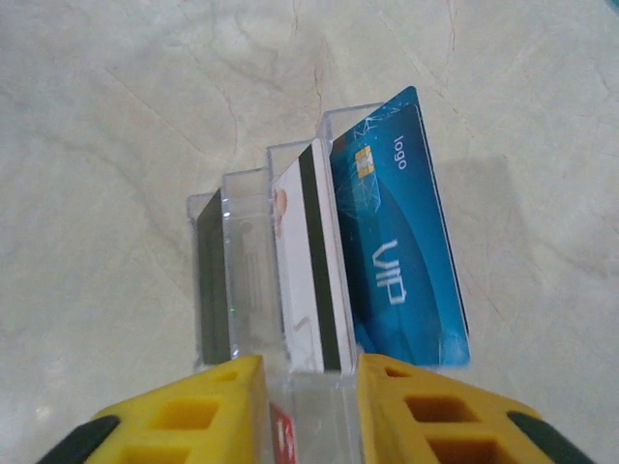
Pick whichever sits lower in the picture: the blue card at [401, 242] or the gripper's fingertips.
the gripper's fingertips

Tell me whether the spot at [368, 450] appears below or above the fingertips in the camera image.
below

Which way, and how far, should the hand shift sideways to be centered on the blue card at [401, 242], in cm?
right by 3.1 cm

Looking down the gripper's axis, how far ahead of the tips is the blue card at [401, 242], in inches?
approx. 1.8 in

